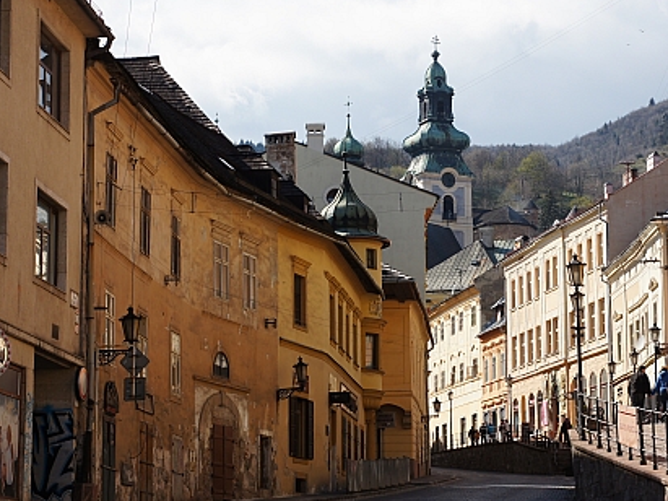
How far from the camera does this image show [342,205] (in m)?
64.3

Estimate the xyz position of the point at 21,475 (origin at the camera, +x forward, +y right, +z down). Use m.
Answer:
(27.25, -5.05, 3.65)

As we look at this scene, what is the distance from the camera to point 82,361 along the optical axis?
3004 cm

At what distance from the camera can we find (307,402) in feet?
157

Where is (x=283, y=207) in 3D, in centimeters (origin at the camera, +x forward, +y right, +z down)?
(4455, -134, -114)

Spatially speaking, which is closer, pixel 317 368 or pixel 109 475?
pixel 109 475

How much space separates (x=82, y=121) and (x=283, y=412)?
16.2m

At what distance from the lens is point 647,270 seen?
71138 mm

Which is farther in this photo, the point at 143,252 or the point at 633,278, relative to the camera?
the point at 633,278

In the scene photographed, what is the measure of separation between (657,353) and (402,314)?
11237 mm

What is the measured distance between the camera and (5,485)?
26357 millimetres

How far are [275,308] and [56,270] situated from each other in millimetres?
16115

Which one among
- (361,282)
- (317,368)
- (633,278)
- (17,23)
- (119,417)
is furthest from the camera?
(633,278)

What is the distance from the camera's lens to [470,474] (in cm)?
7655

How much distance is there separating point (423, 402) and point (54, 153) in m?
51.9

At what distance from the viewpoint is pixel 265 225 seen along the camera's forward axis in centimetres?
4462

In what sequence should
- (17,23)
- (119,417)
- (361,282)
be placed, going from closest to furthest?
(17,23) → (119,417) → (361,282)

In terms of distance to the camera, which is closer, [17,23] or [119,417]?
[17,23]

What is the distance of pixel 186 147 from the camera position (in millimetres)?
36958

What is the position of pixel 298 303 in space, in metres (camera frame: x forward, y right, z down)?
(47.70, -1.02, 1.51)

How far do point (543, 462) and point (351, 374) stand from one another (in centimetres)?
1316

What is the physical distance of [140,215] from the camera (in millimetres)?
34836

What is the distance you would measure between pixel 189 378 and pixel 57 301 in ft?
31.6
